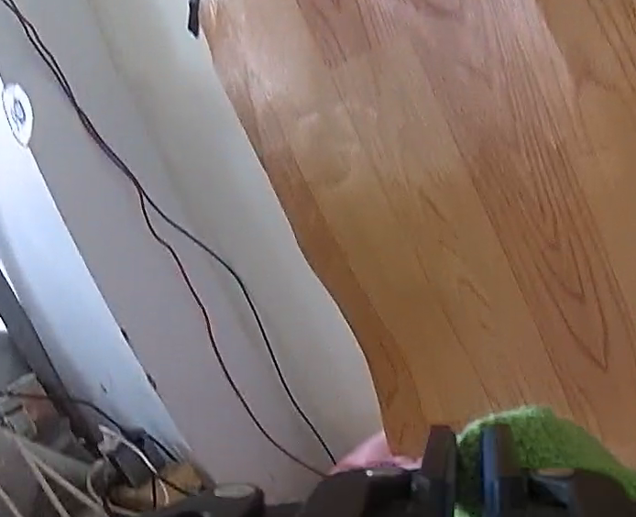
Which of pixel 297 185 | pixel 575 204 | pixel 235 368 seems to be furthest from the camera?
pixel 235 368

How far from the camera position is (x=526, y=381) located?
1.639 feet

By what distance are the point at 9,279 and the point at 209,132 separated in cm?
43.3

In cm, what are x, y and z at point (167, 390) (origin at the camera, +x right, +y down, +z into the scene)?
(-16.1, 13.6, 70.5)

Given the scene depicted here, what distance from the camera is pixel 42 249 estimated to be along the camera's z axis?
2.494 ft

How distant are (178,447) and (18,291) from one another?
1.154 ft

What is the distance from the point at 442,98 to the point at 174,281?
39.0 centimetres

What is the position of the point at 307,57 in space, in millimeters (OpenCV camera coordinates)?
(-12, -155, 521)

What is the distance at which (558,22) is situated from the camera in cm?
36.5

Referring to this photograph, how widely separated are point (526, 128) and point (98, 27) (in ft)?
1.73

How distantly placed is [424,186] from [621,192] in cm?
15.1

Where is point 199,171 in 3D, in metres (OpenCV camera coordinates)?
(-0.126, -0.090, 0.717)

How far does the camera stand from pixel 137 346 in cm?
69.5

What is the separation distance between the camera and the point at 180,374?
0.72m

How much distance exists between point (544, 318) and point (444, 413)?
0.16 metres

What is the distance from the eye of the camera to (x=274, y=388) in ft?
2.56

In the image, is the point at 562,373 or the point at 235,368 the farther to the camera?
the point at 235,368

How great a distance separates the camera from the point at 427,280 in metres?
0.53

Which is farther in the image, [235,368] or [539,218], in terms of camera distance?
[235,368]

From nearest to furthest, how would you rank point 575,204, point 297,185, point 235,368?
point 575,204, point 297,185, point 235,368

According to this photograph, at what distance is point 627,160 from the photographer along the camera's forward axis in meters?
0.37

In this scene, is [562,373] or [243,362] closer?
[562,373]

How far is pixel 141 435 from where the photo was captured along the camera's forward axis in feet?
2.52
